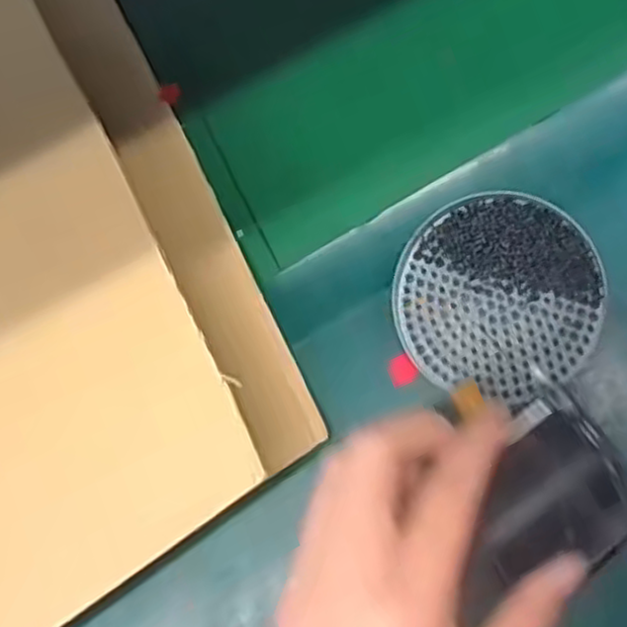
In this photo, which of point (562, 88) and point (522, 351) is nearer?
point (522, 351)

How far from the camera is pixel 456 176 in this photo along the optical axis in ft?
1.316

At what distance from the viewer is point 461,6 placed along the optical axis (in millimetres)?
430

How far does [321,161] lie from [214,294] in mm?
111

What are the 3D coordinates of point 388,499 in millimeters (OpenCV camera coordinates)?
(31, 67, 279)

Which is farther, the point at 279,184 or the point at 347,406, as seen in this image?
the point at 279,184

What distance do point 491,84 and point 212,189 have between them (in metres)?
0.194

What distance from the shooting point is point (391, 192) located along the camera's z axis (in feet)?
1.484

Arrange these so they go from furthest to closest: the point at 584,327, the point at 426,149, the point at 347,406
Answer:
the point at 426,149, the point at 347,406, the point at 584,327

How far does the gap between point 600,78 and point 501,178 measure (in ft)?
0.315

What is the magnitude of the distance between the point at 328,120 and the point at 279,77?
45 millimetres

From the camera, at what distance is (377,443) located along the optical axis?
28.7 cm

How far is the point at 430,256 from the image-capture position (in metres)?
0.390

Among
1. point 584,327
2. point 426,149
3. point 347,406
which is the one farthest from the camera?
point 426,149

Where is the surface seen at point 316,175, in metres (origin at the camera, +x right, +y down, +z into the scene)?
(0.003, -0.093, 0.464)

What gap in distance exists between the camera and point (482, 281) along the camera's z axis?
38.0cm

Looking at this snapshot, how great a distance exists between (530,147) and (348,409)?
7.22 inches

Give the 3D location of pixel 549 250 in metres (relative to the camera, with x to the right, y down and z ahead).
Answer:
(0.130, -0.034, 0.368)

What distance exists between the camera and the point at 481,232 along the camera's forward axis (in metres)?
0.381

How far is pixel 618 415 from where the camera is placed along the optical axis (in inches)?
14.39

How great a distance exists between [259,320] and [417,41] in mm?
211

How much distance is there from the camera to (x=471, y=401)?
328mm

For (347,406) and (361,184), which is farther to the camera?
(361,184)
